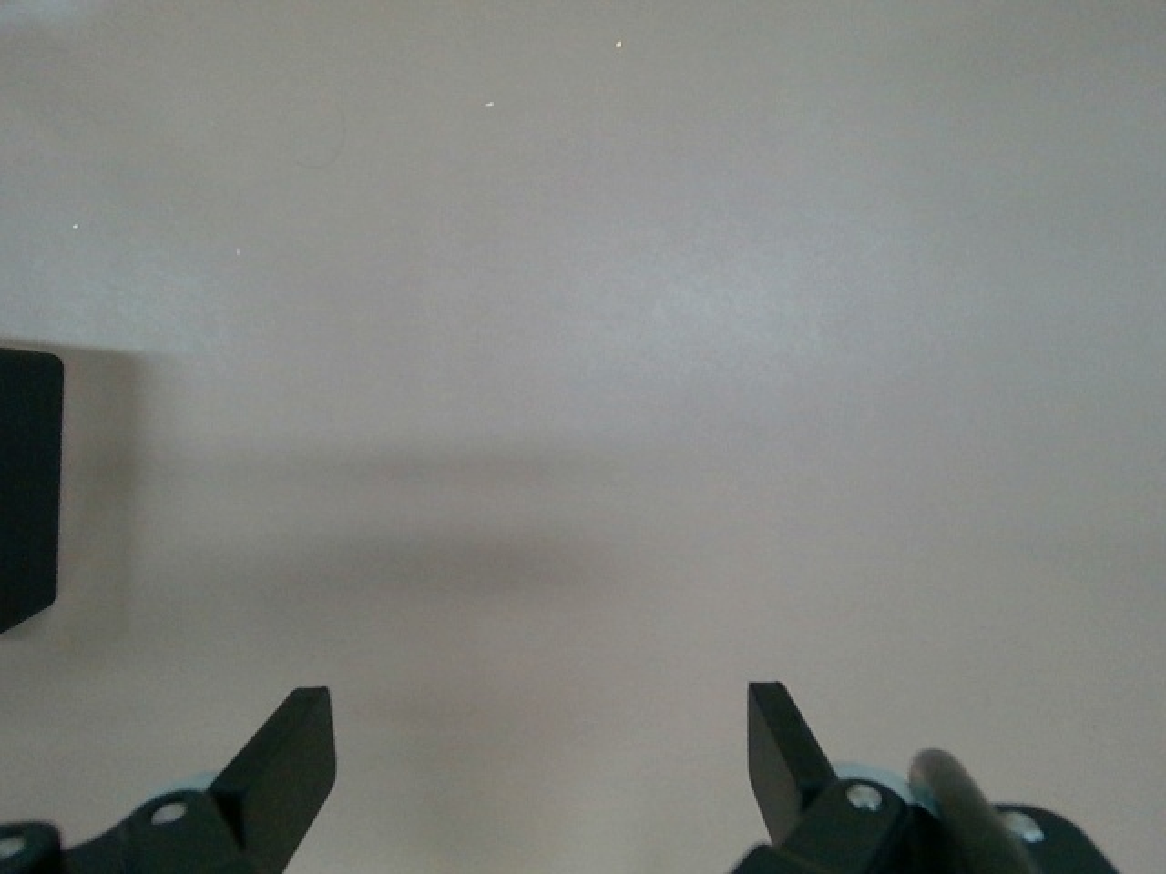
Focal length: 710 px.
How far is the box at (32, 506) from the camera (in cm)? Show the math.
Real size ~ 22.2 cm
Edges: (32, 352), (32, 616)
Apparent size = 616 - 352 = 264 px
Depth = focal length * real size / apparent size = 710 * 22.2 / 264 = 59.7 cm
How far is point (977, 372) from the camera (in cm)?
58.3
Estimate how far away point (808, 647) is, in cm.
60.8
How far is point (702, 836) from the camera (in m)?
0.626
